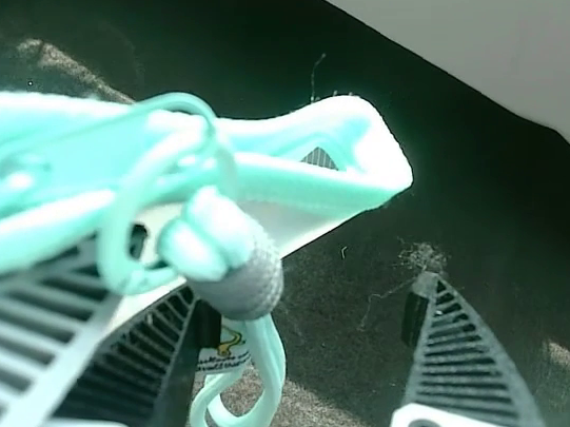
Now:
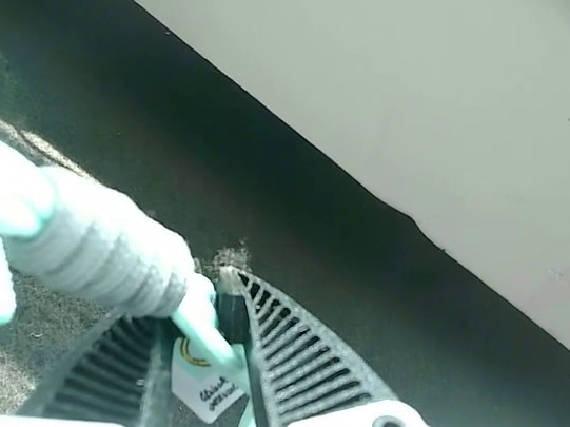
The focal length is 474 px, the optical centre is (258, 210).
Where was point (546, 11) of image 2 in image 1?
out of view
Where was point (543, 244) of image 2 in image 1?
out of view
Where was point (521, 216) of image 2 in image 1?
out of view
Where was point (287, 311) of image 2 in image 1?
on the gripper
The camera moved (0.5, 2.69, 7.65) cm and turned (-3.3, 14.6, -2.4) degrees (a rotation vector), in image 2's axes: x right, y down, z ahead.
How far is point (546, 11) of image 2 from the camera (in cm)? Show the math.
In image 1: out of view, so can't triangulate
Depth ≈ 30.3 cm
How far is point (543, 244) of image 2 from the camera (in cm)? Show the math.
In image 1: out of view, so can't triangulate
Depth ≈ 37.4 cm
